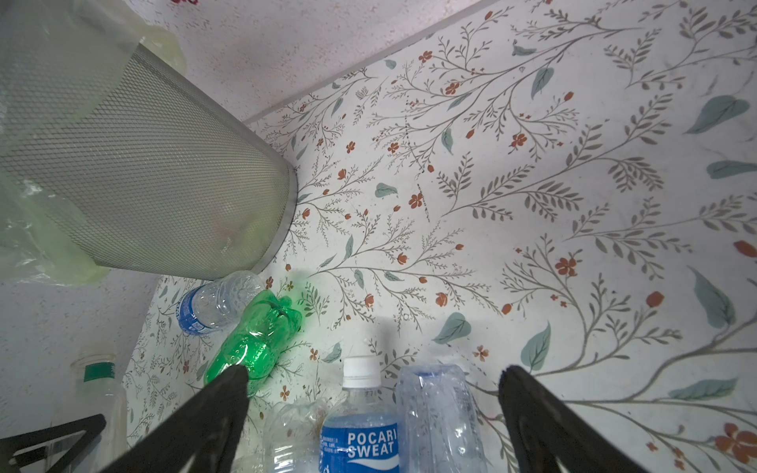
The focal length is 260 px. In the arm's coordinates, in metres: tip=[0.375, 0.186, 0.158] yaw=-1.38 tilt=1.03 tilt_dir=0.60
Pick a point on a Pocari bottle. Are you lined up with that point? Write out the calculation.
Pocari bottle: at (211, 308)
Going straight down, the gripper lands at: (481, 375)
Offset right in the image: about -0.306 m
Offset up in the image: about 0.065 m
Image right, in the arm's axes = (cos(yaw), sin(yaw)) = (cos(-1.38), sin(-1.38)) = (0.190, -0.982)
Image up, in the arm's axes = (-sin(yaw), cos(yaw)) = (0.982, 0.190)
Move = offset right * image right + offset up * image up = -0.306 * (0.190, -0.982) + 0.065 * (0.982, 0.190) = (0.006, 0.313) m
Goal = tip + move = (0.375, 0.186) + (0.006, 0.313) = (0.381, 0.499) m
Length of the move = sqrt(0.006^2 + 0.313^2) = 0.313 m
Lined up (within 0.02 m)? 0.313 >= 0.02, so no
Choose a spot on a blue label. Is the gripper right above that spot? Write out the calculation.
Blue label: at (356, 450)
Going straight down, the gripper lands at: (481, 375)
Offset right in the image: about -0.072 m
Offset up in the image: about -0.043 m
Image right, in the arm's axes = (cos(yaw), sin(yaw)) = (cos(-1.38), sin(-1.38)) = (0.190, -0.982)
Image up, in the arm's axes = (-sin(yaw), cos(yaw)) = (0.982, 0.190)
Move = offset right * image right + offset up * image up = -0.072 * (0.190, -0.982) + (-0.043) * (0.982, 0.190) = (-0.056, 0.063) m
Goal = tip + move = (0.375, 0.186) + (-0.056, 0.063) = (0.319, 0.249) m
Length of the move = sqrt((-0.056)^2 + 0.063^2) = 0.084 m
Lined up (within 0.02 m)? 0.084 >= 0.02, so no
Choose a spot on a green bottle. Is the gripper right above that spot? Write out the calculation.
Green bottle: at (253, 345)
Going straight down, the gripper lands at: (481, 375)
Offset right in the image: about -0.218 m
Offset up in the image: about 0.022 m
Image right, in the arm's axes = (cos(yaw), sin(yaw)) = (cos(-1.38), sin(-1.38)) = (0.190, -0.982)
Image up, in the arm's axes = (-sin(yaw), cos(yaw)) = (0.982, 0.190)
Move = offset right * image right + offset up * image up = -0.218 * (0.190, -0.982) + 0.022 * (0.982, 0.190) = (-0.020, 0.218) m
Goal = tip + move = (0.375, 0.186) + (-0.020, 0.218) = (0.355, 0.404) m
Length of the move = sqrt((-0.020)^2 + 0.218^2) = 0.219 m
Lined up (within 0.02 m)? 0.219 >= 0.02, so no
